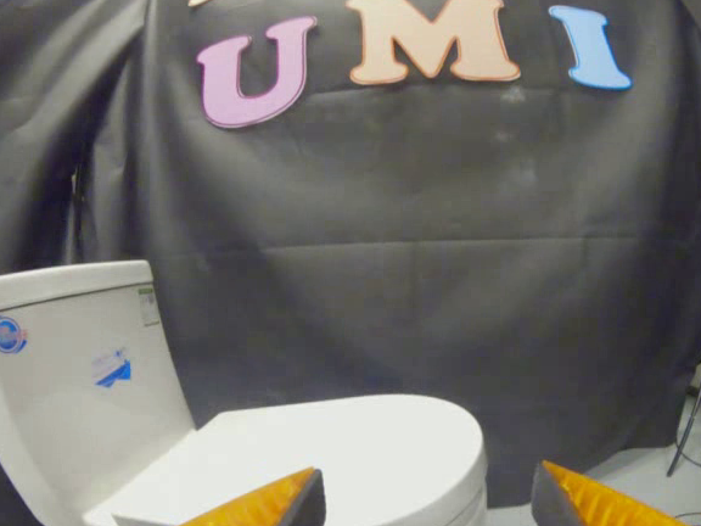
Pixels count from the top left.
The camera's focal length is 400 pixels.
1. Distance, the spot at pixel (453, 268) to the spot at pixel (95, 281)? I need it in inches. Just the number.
25.1
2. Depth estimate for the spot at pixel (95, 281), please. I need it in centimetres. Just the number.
47.7
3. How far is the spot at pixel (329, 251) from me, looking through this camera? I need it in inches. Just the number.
32.7
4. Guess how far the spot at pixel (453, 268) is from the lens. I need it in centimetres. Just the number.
77.5
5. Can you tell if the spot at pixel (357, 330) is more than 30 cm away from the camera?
yes
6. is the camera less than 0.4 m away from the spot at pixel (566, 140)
no
